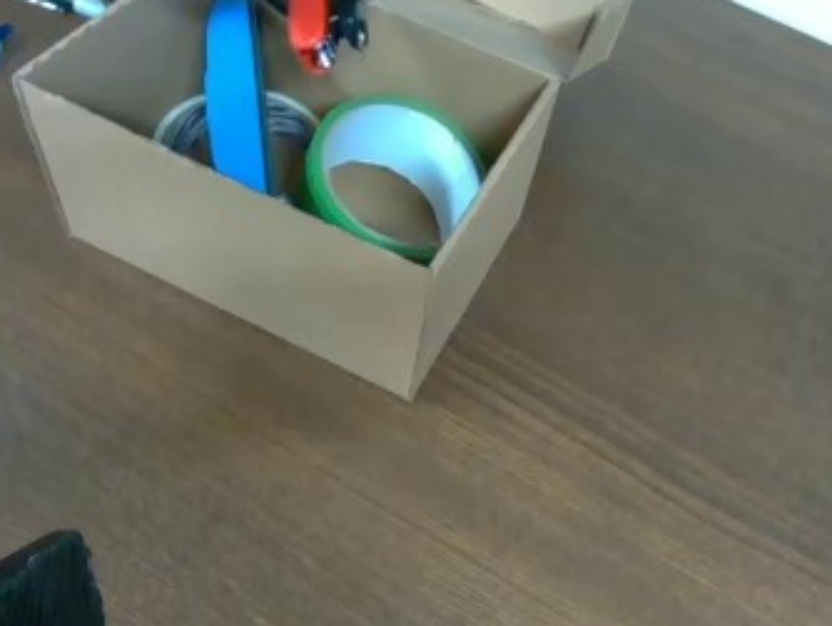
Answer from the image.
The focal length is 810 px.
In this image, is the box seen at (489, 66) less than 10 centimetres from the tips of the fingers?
no
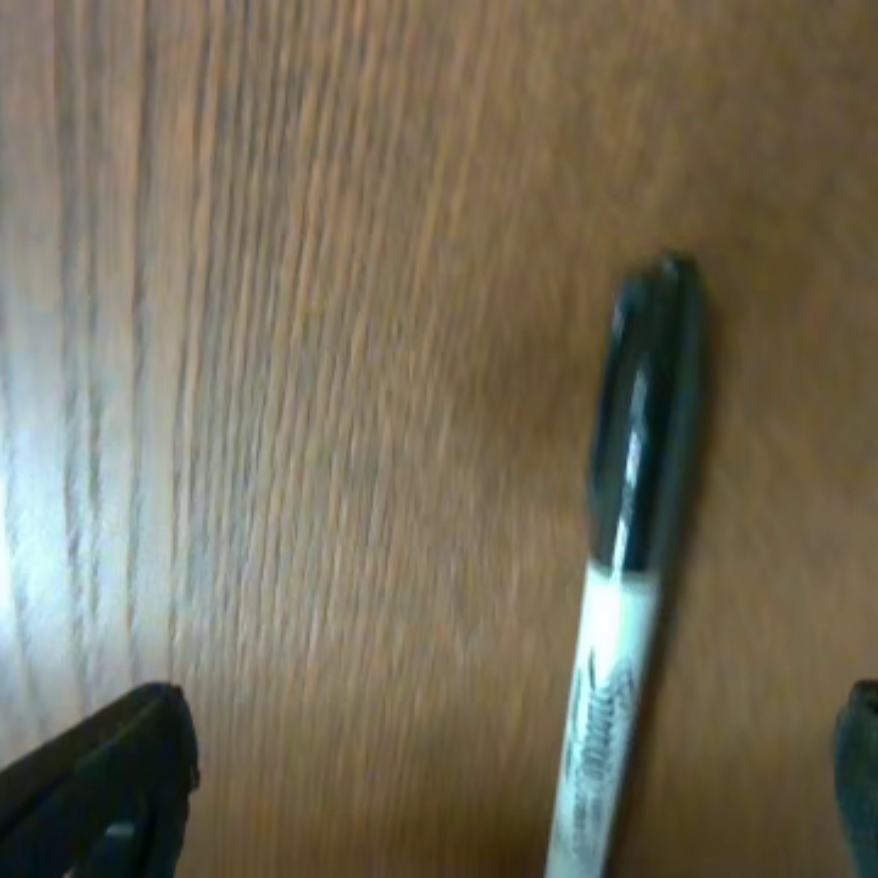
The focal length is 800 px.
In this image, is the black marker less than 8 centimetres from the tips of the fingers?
yes
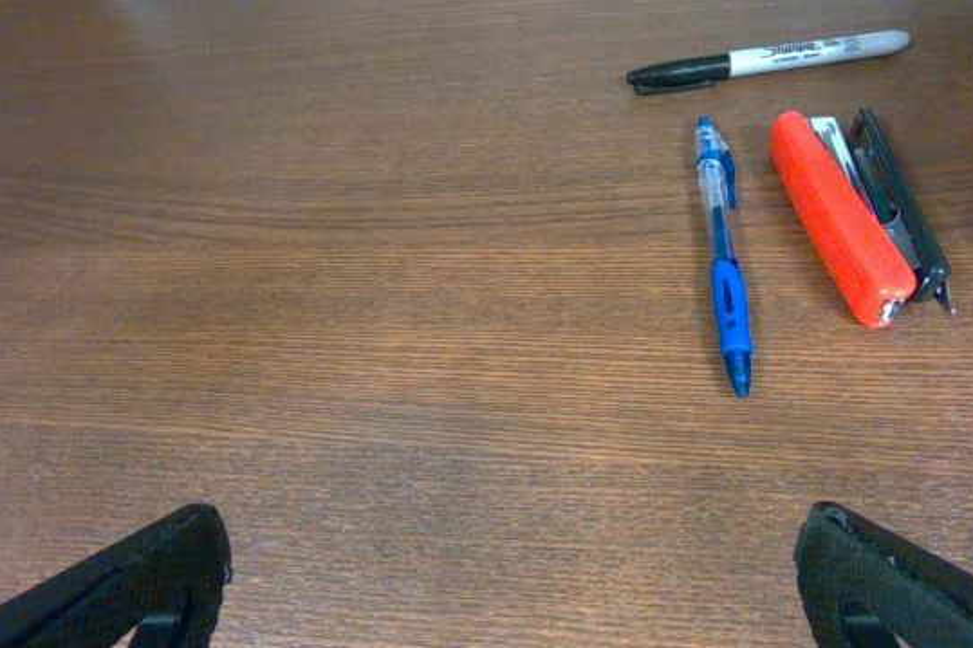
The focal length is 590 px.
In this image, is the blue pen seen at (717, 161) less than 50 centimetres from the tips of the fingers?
yes
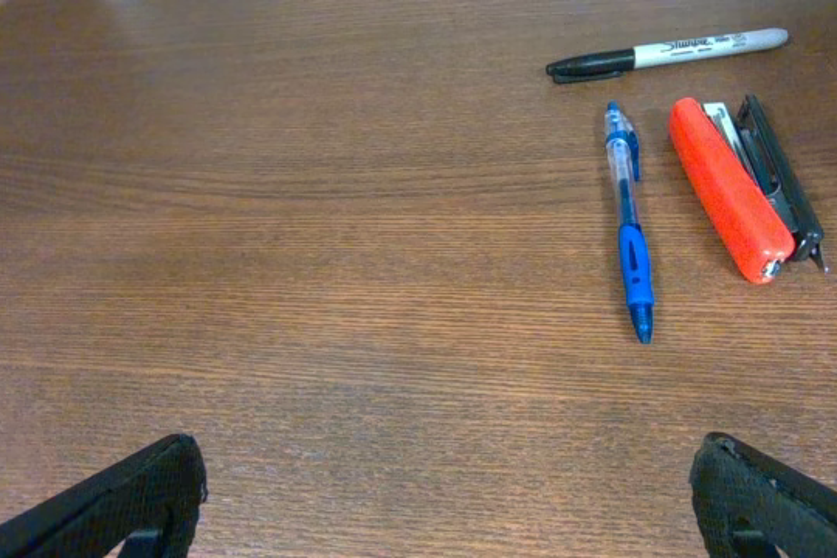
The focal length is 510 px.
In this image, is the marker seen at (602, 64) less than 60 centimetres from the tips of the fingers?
yes
